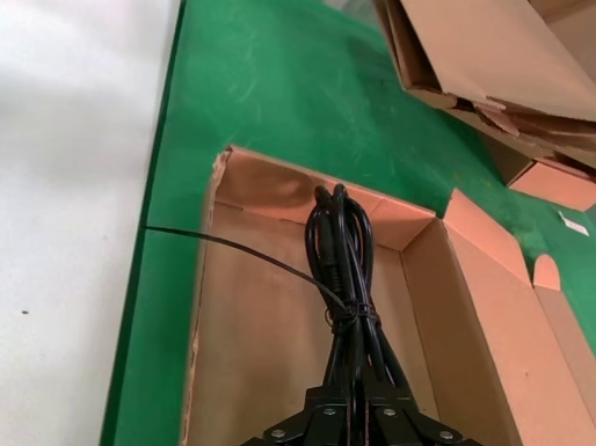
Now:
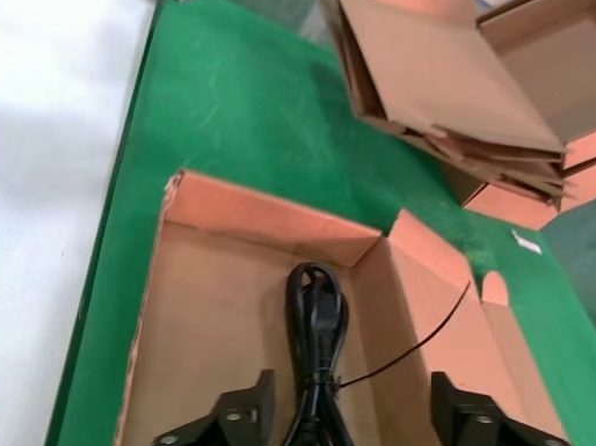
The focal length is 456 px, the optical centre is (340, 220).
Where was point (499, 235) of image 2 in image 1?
[546, 217]
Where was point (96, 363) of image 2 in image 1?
[148, 354]
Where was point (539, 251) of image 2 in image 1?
[587, 234]
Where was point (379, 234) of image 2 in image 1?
[434, 215]
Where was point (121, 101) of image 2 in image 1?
[157, 76]
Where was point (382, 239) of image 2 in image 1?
[436, 220]
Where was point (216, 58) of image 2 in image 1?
[250, 31]
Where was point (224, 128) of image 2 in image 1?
[263, 103]
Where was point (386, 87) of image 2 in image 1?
[437, 57]
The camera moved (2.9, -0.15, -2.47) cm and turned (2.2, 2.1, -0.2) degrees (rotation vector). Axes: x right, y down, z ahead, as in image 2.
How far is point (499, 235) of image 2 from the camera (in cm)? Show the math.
Same point in image 1: (546, 217)
Lens distortion: small
Without the rotation = (546, 217) rotated by (-2.2, -2.1, 0.2) degrees = (526, 235)
Shift in x = 526 − 499 = 27 px
Pixels from centre = 526 − 340 = 186 px
Depth = (focal length × move right − pixels from centre × move ahead) / shift = (456 × 2.9 − 186 × (-2.47)) / 27 = (1322.4 − (-459.42)) / 27 = 1781.82 / 27 = 66.0 cm
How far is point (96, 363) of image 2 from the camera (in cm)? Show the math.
Same point in image 1: (148, 354)
Lens distortion: small
Without the rotation = (148, 354) rotated by (-2.2, -2.1, 0.2) degrees = (125, 375)
Shift in x = 125 − 96 = 29 px
Pixels from centre = 125 − 340 = -215 px
Depth = (focal length × move right − pixels from centre × move ahead) / shift = (456 × 2.9 − (-215) × (-2.47)) / 29 = (1322.4 − 531.05) / 29 = 791.35 / 29 = 27.3 cm
